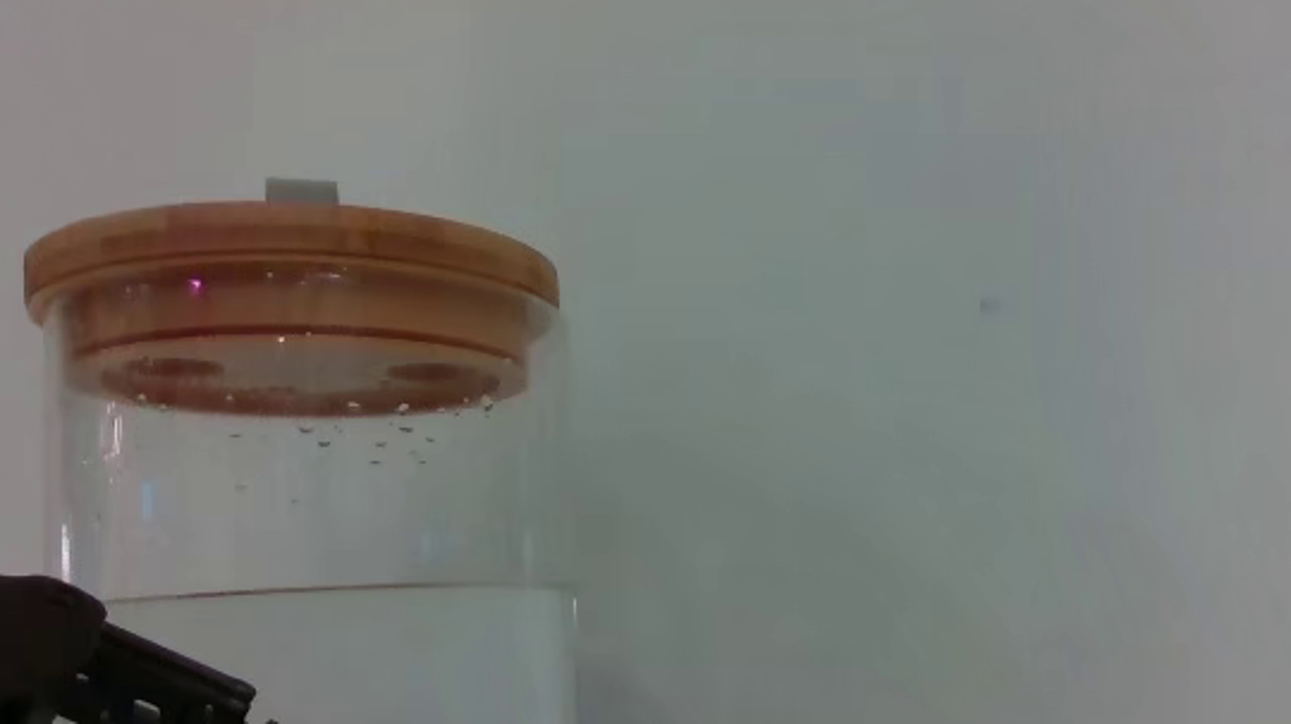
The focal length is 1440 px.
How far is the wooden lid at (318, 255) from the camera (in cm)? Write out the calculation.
True size ≈ 13.6 cm
Opposite edges: (24, 265), (533, 248)
Apparent size = sqrt((533 - 24)^2 + (265 - 248)^2) = 509 px
Distance from the camera = focal length * true size / apparent size = 1440 * 13.6 / 509 = 38.5 cm
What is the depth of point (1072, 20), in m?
0.466
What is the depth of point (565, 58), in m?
0.575
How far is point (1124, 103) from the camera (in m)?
0.455
